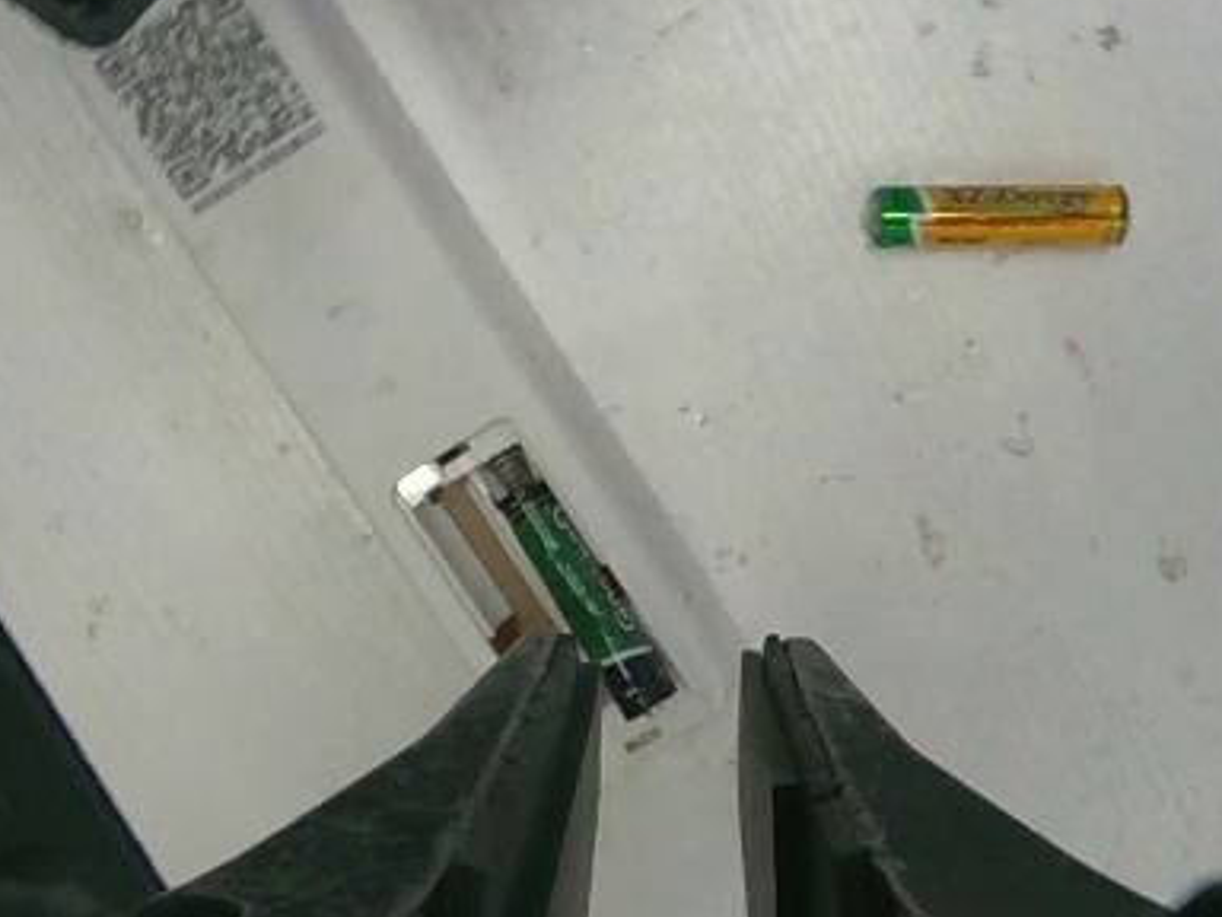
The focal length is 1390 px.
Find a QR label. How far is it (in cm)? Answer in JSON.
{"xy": [202, 84], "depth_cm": 21.5}
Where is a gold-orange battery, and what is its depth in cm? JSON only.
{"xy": [914, 214], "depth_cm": 23.2}
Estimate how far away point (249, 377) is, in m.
0.244
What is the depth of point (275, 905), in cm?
7.5
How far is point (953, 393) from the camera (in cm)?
24.6
